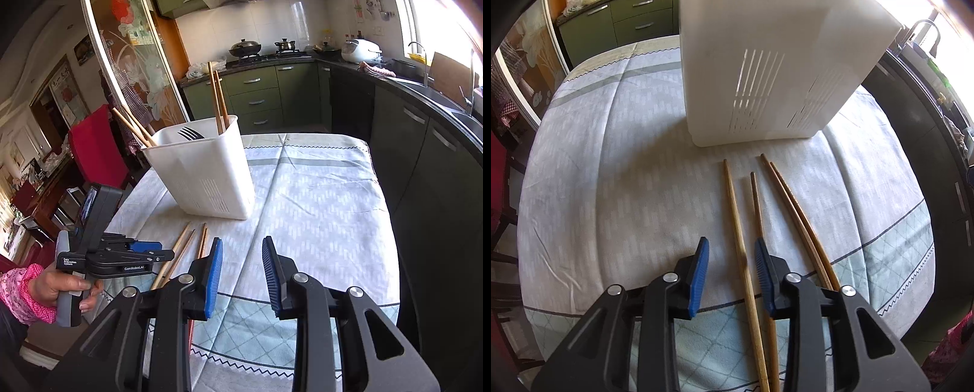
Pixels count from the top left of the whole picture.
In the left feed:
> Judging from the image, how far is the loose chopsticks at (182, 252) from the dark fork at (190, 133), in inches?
7.4
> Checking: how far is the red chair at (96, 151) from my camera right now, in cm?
85.3
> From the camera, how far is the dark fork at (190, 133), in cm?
25.9
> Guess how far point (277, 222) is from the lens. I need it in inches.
11.2
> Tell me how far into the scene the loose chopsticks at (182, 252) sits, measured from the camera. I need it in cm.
28.8
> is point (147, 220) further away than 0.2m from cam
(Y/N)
Y
